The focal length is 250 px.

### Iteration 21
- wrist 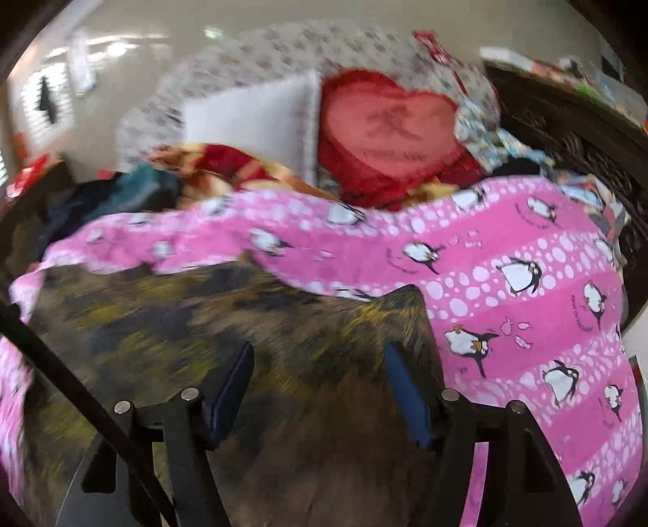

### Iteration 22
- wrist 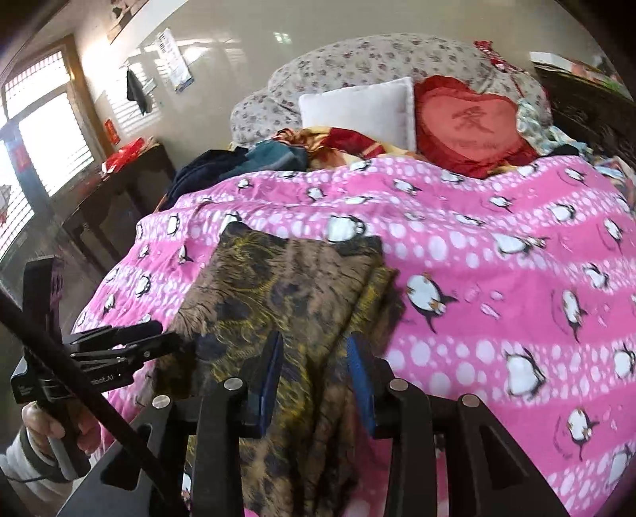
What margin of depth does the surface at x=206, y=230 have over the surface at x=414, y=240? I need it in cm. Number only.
15.0
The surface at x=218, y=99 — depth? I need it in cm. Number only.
110.9
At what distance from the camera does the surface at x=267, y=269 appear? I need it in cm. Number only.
25.4
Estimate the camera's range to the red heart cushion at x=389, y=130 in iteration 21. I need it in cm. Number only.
45.5
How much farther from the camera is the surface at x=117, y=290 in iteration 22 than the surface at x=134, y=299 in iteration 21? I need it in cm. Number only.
21.1
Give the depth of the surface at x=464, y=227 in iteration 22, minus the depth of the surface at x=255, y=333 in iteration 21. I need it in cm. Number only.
5.4
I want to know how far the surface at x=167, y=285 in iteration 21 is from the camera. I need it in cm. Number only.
20.6
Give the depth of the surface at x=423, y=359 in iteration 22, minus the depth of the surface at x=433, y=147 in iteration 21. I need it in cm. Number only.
-24.0
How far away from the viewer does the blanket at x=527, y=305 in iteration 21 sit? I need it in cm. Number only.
18.5
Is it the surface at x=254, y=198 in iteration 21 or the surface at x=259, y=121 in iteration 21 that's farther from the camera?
surface at x=259, y=121 in iteration 21
